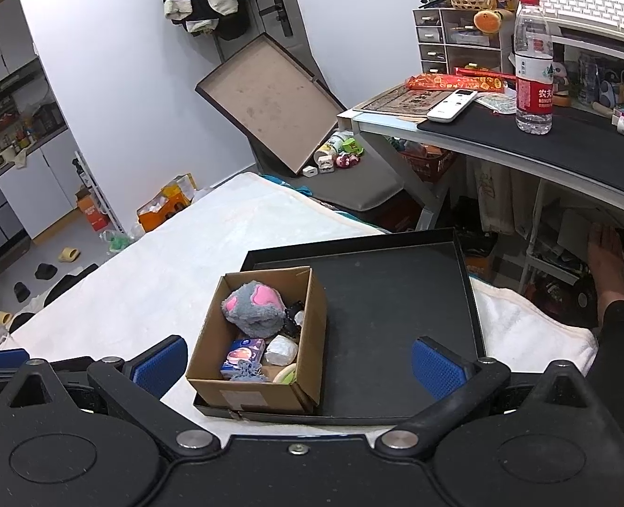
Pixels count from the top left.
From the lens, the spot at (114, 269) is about eighty-four centimetres away.
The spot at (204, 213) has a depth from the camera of ninety-three centimetres.
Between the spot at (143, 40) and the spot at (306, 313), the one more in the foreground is the spot at (306, 313).
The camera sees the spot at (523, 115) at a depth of forty-two centimetres.
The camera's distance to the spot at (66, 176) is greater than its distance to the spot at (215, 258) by one hundred forty-six centimetres.
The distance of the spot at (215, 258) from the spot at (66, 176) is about two hundred thirty-four centimetres.
